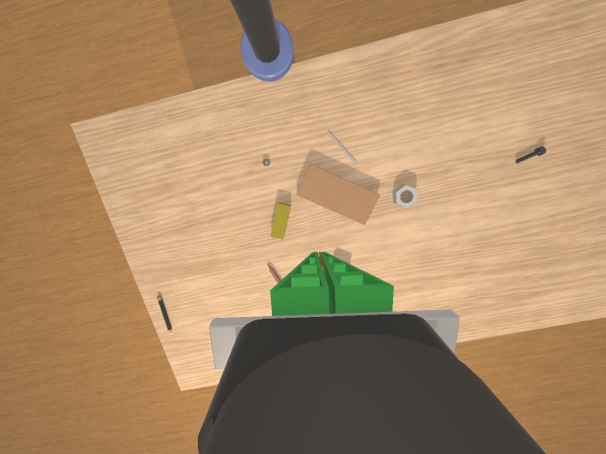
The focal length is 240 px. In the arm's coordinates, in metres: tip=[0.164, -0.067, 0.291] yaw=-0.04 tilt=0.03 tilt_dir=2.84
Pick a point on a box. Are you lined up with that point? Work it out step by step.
Box: pixel (337, 194)
Going straight down, the gripper lands at: (312, 205)
Gap right in the picture: about 0.048 m
Gap up in the picture: about 0.022 m
Picture right, in the arm's axes = (cos(yaw), sin(yaw)) = (cos(-0.04), sin(-0.04)) = (0.999, -0.040)
Picture up, in the arm's axes = (-sin(yaw), cos(yaw)) = (0.040, 0.999)
Move = gap right * picture right + gap up * picture up = 0.048 * (0.999, -0.040) + 0.022 * (0.040, 0.999) = (0.049, 0.020) m
New position = tip + move = (0.164, -0.067) + (0.049, 0.020) = (0.213, -0.047) m
Distance to move = sqrt(0.049^2 + 0.020^2) = 0.053 m
Lined up (within 0.02 m)? 0.053 >= 0.02, so no
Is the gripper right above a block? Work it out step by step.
Block: pixel (280, 220)
Going straight down, the gripper lands at: (312, 205)
Gap right in the picture: about -0.064 m
Gap up in the picture: about -0.026 m
Picture right, in the arm's axes = (cos(yaw), sin(yaw)) = (cos(-0.04), sin(-0.04)) = (0.999, -0.040)
Picture up, in the arm's axes = (-sin(yaw), cos(yaw)) = (0.040, 0.999)
Move = gap right * picture right + gap up * picture up = -0.064 * (0.999, -0.040) + (-0.026) * (0.040, 0.999) = (-0.065, -0.023) m
New position = tip + move = (0.164, -0.067) + (-0.065, -0.023) = (0.099, -0.090) m
Distance to move = sqrt((-0.065)^2 + (-0.023)^2) = 0.069 m
Lined up (within 0.02 m)? 0.069 >= 0.02, so no
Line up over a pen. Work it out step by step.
Pen: pixel (274, 274)
Going straight down, the gripper lands at: (312, 205)
Gap right in the picture: about -0.083 m
Gap up in the picture: about -0.143 m
Picture right, in the arm's axes = (cos(yaw), sin(yaw)) = (cos(-0.04), sin(-0.04)) = (0.999, -0.040)
Picture up, in the arm's axes = (-sin(yaw), cos(yaw)) = (0.040, 0.999)
Move = gap right * picture right + gap up * picture up = -0.083 * (0.999, -0.040) + (-0.143) * (0.040, 0.999) = (-0.089, -0.140) m
New position = tip + move = (0.164, -0.067) + (-0.089, -0.140) = (0.075, -0.207) m
Distance to move = sqrt((-0.089)^2 + (-0.140)^2) = 0.166 m
Lined up before the move (within 0.02 m)? 0.166 >= 0.02, so no
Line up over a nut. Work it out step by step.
Nut: pixel (410, 199)
Going straight down, the gripper lands at: (312, 205)
Gap right in the picture: about 0.189 m
Gap up in the picture: about 0.008 m
Picture right, in the arm's axes = (cos(yaw), sin(yaw)) = (cos(-0.04), sin(-0.04)) = (0.999, -0.040)
Picture up, in the arm's axes = (-sin(yaw), cos(yaw)) = (0.040, 0.999)
Move = gap right * picture right + gap up * picture up = 0.189 * (0.999, -0.040) + 0.008 * (0.040, 0.999) = (0.189, 0.000) m
New position = tip + move = (0.164, -0.067) + (0.189, 0.000) = (0.353, -0.067) m
Distance to move = sqrt(0.189^2 + 0.000^2) = 0.189 m
Lined up before the move (within 0.02 m)? 0.189 >= 0.02, so no
